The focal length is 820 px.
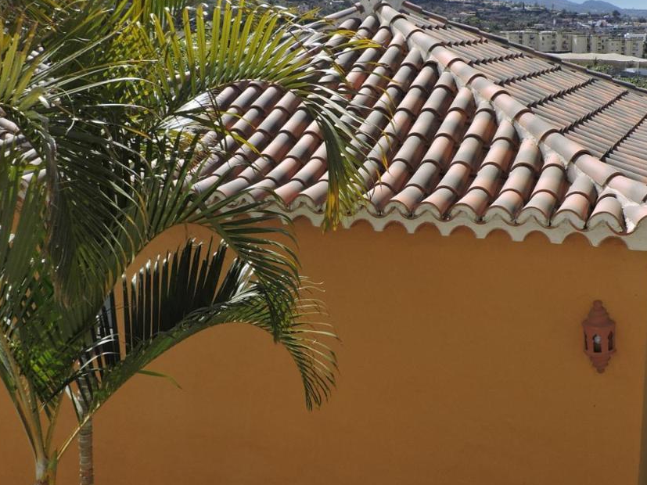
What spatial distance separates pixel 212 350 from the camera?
7.63 metres

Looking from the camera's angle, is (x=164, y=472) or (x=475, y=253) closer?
(x=475, y=253)

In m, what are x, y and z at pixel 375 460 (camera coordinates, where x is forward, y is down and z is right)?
(7.14, 1.89, 0.46)

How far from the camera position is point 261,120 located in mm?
7456

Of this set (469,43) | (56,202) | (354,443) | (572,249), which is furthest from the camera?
(469,43)

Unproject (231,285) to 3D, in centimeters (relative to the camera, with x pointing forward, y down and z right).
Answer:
(524, 27, -58)

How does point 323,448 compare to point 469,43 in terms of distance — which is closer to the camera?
point 323,448

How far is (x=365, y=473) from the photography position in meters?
7.21

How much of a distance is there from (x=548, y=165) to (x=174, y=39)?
2836mm

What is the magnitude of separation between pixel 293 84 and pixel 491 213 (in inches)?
65.3

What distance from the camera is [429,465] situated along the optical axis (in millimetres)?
6916

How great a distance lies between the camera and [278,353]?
7.37m

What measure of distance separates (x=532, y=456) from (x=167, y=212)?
3709mm

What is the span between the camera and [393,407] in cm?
698

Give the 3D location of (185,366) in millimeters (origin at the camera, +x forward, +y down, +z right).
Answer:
(7782, 1162, -1288)

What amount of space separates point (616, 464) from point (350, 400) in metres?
2.23

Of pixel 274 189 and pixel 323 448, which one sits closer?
pixel 274 189

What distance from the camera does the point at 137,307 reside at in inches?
196

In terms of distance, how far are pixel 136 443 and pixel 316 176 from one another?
3.63m

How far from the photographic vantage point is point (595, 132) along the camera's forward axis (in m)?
7.64

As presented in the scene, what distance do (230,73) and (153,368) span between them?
13.2 feet

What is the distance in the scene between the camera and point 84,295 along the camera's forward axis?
4.36 m

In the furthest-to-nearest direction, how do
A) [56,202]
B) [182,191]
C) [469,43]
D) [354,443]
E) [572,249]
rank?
[469,43]
[354,443]
[572,249]
[182,191]
[56,202]
